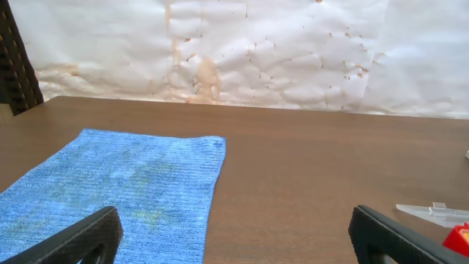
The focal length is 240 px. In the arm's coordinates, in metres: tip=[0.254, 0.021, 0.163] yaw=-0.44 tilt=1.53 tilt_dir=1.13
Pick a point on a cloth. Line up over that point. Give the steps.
Cloth: pixel (145, 174)
Going straight down, the gripper lands: below the image
Offset right in the image ~ -0.142 m
Offset up in the image ~ 0.219 m
Image right, in the arm's axes = (cos(yaw), sin(yaw)) = (cos(-0.44), sin(-0.44)) = (0.905, -0.426)
Image up, in the arm's axes = (-sin(yaw), cos(yaw)) = (0.426, 0.905)
Move = offset right * image right + offset up * image up = -0.142 * (0.905, -0.426) + 0.219 * (0.426, 0.905) = (-0.035, 0.259) m
Target = tip + move = (0.254, 0.021) + (-0.035, 0.259) = (0.219, 0.280) m
Length of the move = sqrt((-0.035)**2 + 0.259**2) = 0.261 m
Lined up to begin with (within 0.02 m)? 0.261 >= 0.02, so no
